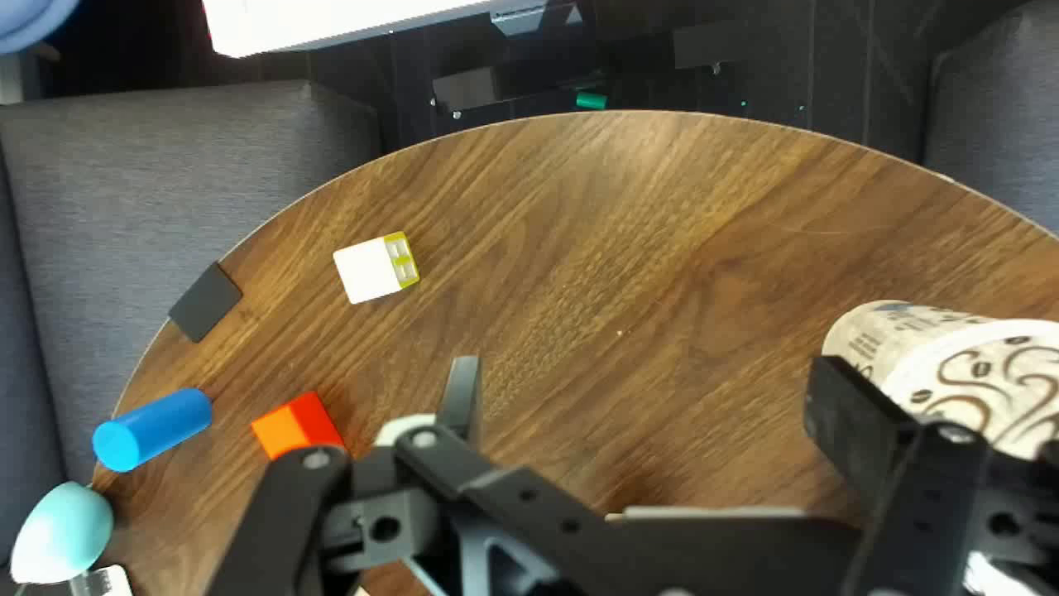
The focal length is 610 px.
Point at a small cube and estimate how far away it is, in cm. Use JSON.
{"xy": [371, 270], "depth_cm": 32.5}
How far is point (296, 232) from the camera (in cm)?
36.1
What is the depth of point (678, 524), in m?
0.096
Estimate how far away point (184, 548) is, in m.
0.423
